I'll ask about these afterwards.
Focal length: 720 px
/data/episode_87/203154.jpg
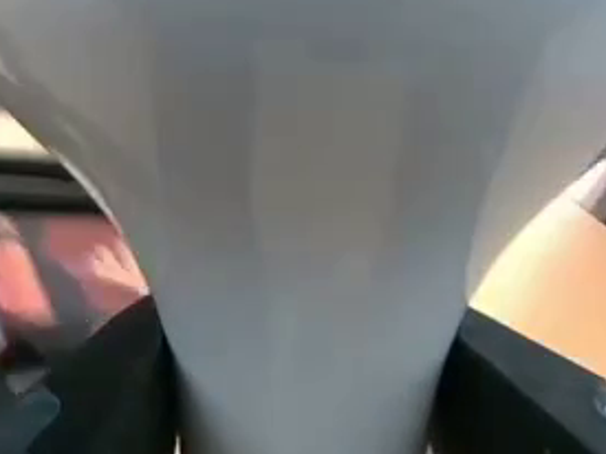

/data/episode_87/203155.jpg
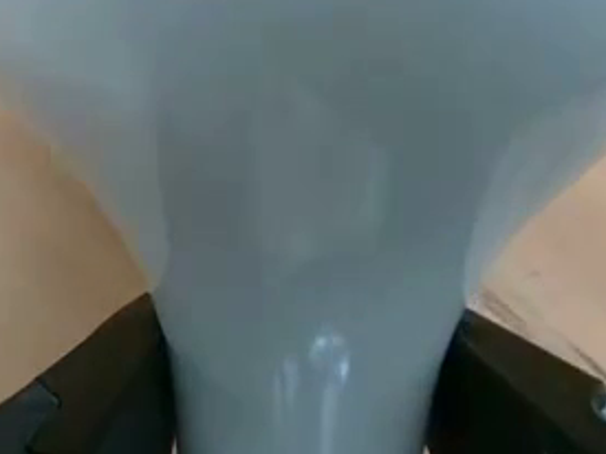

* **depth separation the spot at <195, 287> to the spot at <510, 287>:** 7.2 cm
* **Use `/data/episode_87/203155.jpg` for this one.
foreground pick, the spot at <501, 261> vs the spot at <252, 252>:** the spot at <252, 252>
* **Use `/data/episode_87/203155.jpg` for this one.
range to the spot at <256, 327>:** 8.1 cm
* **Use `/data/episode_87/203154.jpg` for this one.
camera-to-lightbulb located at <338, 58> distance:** 5.8 cm
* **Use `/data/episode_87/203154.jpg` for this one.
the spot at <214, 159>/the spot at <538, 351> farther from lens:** the spot at <538, 351>
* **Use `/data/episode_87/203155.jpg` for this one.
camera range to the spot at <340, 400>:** 8.4 cm
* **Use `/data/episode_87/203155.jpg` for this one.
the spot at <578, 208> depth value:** 15.9 cm
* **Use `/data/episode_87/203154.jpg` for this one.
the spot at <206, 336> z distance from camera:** 8.1 cm
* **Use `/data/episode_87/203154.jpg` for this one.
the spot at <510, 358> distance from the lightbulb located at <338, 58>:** 4.3 cm
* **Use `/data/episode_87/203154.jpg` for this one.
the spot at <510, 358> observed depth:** 8.3 cm
